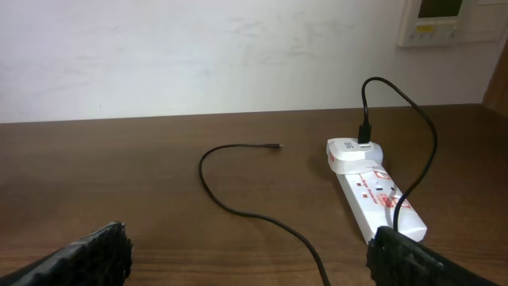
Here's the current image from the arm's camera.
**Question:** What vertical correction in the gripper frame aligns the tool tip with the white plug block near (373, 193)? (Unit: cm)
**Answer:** Move the gripper 12.2 cm down.

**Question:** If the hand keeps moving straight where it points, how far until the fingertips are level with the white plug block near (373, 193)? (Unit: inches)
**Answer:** 7.8 in.

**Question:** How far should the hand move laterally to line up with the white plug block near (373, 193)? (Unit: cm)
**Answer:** Estimate: 15.2 cm to the right.

